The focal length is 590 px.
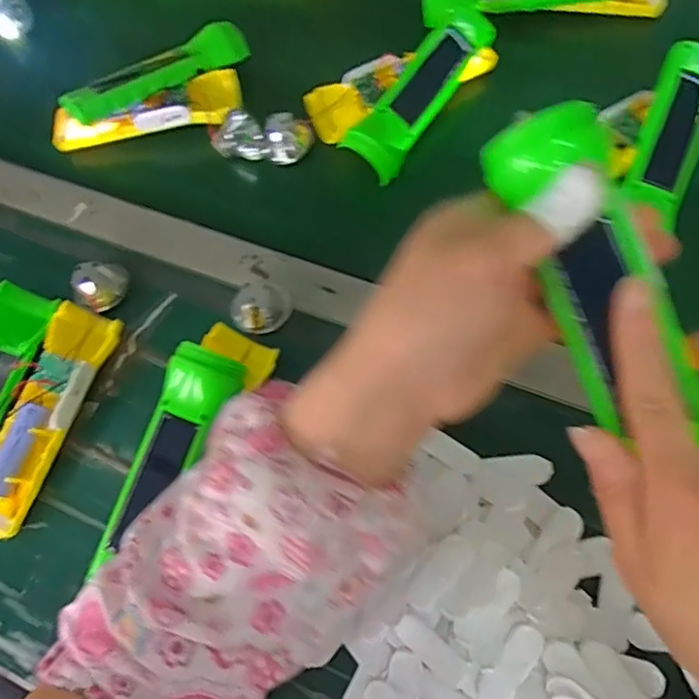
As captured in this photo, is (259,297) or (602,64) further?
(602,64)

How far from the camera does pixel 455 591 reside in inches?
13.17

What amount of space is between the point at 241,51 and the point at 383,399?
1.448ft

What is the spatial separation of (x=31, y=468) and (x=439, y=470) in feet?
0.89

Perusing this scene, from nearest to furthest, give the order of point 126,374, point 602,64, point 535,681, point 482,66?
point 535,681 → point 126,374 → point 482,66 → point 602,64

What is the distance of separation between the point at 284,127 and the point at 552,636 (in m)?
0.41

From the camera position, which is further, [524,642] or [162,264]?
[162,264]

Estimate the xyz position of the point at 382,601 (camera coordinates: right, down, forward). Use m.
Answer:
(0.020, 0.150, 0.349)

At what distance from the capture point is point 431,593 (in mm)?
339

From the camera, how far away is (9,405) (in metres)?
0.41

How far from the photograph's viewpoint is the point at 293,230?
1.739ft

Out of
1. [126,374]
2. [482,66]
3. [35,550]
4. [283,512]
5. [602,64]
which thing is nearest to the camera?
[283,512]

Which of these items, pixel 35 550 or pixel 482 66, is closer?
pixel 35 550

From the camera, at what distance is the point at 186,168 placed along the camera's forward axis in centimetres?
51.6

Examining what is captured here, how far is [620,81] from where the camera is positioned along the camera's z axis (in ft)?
1.90

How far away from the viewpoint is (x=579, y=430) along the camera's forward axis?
237mm

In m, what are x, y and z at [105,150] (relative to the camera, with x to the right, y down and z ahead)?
(-0.216, -0.175, 0.518)

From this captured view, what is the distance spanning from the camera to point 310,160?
510mm

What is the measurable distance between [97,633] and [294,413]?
14.3 centimetres

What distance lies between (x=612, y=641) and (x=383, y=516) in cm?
20.0

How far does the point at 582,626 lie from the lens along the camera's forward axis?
0.34 meters

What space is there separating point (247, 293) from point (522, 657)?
0.950ft

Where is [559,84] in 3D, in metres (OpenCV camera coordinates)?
(0.207, -0.261, 0.577)
